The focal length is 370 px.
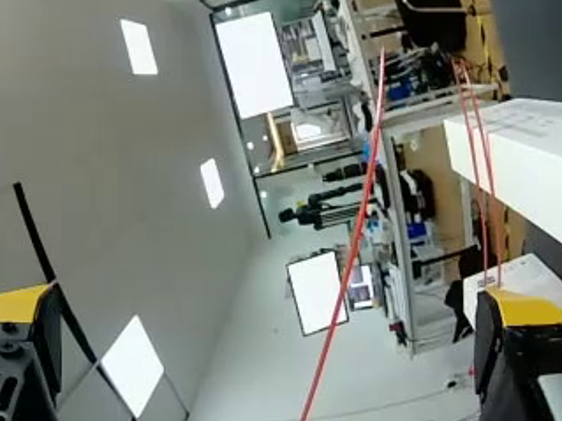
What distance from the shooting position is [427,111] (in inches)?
71.97

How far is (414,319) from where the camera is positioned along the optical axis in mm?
2163

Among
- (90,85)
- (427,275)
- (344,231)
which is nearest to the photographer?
(90,85)

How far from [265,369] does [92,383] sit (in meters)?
1.83

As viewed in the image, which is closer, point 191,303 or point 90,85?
point 90,85

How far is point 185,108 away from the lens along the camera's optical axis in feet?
14.44

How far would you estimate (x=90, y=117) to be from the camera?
8.037 feet

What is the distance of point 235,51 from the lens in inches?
81.12

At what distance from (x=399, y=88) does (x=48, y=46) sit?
3.12 meters

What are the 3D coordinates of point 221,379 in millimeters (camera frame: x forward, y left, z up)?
(3373, 561, -1694)

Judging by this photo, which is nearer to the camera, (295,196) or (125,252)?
(125,252)

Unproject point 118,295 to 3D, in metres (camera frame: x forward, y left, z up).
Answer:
(2.477, 1.152, -0.656)

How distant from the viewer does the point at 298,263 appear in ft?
8.29

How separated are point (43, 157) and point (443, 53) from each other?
2.70 meters

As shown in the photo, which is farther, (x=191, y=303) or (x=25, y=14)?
(x=191, y=303)

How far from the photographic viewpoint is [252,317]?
4332 millimetres

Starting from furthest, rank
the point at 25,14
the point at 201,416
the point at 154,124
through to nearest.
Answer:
the point at 154,124 > the point at 201,416 > the point at 25,14

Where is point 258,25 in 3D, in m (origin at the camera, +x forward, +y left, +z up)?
(2.021, 0.135, 1.099)

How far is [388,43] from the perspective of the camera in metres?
3.07

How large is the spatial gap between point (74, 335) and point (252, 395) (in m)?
1.77

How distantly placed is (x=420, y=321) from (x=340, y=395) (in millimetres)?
921

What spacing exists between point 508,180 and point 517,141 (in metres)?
0.04

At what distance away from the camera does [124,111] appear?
294.8 centimetres
